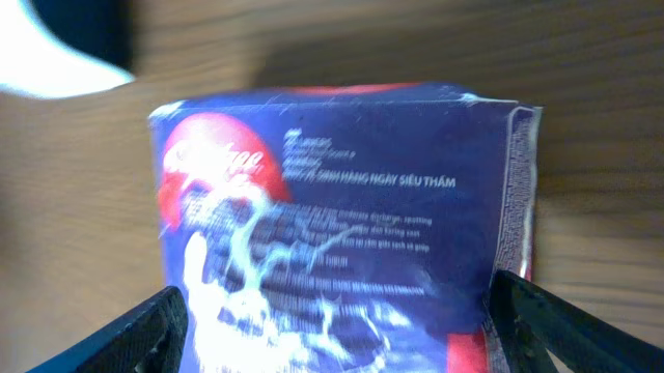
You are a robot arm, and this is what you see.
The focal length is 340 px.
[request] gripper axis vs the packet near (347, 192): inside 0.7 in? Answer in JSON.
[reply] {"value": false}
